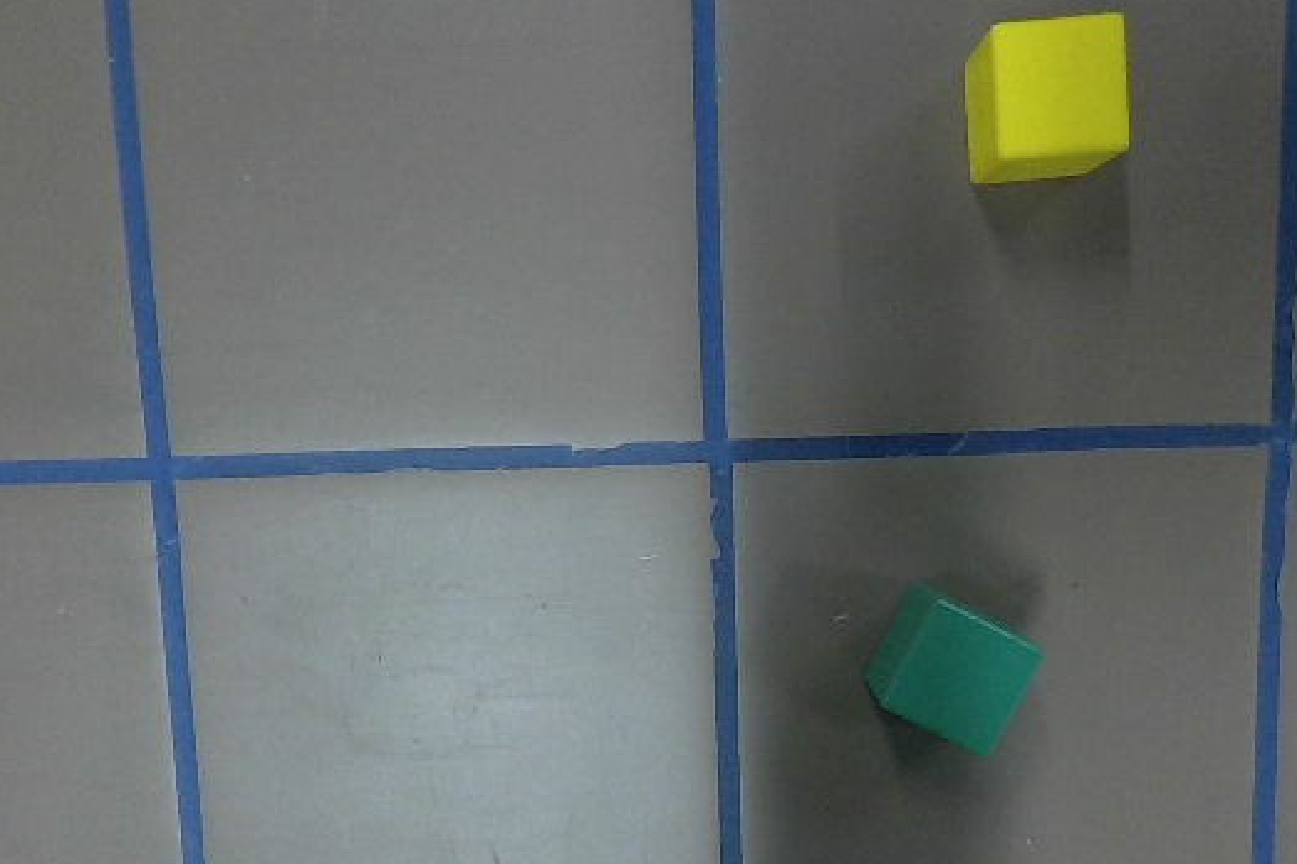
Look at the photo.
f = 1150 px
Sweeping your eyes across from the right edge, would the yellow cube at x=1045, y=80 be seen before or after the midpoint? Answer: before
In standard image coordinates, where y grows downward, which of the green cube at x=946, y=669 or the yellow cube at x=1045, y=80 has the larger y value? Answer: the green cube
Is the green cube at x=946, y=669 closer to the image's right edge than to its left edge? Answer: yes
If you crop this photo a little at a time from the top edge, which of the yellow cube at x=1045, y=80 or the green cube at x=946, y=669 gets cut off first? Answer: the yellow cube
